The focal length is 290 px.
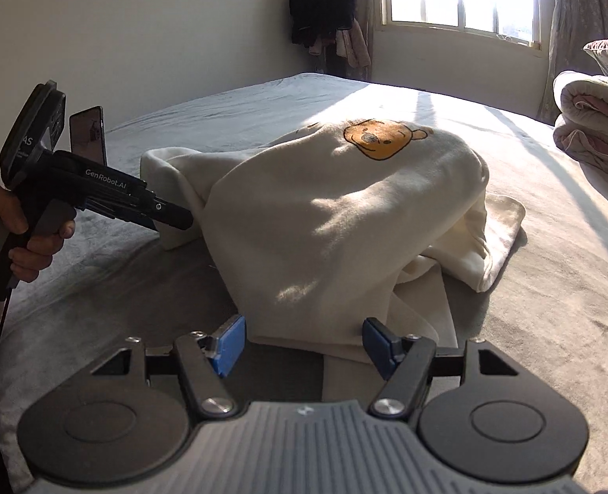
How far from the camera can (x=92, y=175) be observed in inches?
7.19

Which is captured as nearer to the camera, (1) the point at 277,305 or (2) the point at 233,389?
(1) the point at 277,305

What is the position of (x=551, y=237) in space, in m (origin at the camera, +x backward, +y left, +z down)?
(-0.274, -0.316, -0.014)

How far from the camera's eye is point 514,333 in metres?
0.18

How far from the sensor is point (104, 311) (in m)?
0.22

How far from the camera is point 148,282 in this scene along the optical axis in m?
0.25

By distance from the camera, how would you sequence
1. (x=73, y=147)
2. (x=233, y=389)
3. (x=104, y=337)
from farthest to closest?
(x=73, y=147)
(x=104, y=337)
(x=233, y=389)

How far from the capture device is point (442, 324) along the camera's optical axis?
7.64 inches

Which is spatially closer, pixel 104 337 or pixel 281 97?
pixel 104 337

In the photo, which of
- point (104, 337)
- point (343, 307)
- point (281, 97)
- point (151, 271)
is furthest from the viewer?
point (281, 97)

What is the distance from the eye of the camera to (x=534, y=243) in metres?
0.27

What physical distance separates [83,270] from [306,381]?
27.7cm

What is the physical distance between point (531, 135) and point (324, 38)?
2.05 metres

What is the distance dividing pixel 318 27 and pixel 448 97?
4.966 feet

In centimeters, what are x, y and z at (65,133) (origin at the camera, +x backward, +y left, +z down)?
(-114.3, 134.0, -64.4)

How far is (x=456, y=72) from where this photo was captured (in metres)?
1.86

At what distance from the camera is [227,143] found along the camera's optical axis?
56.6 cm

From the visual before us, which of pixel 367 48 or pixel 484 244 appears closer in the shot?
pixel 484 244

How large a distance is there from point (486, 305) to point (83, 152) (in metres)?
0.61

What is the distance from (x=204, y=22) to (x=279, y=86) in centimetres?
95.7

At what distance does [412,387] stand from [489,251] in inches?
9.16

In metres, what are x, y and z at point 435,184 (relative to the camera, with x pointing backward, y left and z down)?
(-0.148, -0.072, -0.035)

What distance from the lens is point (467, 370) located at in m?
0.07
